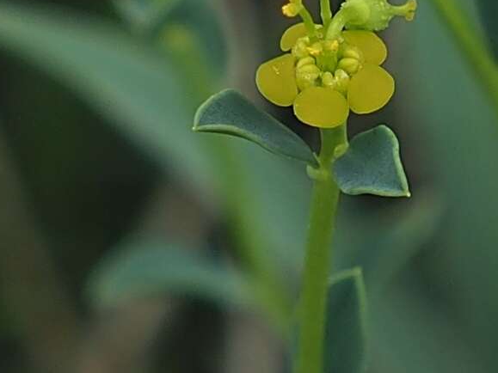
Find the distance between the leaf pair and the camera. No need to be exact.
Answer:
around 12 cm
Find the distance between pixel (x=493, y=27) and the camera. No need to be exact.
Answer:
around 15 cm
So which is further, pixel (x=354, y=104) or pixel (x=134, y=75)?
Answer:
pixel (x=134, y=75)
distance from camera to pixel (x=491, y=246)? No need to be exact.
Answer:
around 23 cm
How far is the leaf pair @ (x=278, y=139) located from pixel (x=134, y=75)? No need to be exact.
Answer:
around 10 cm
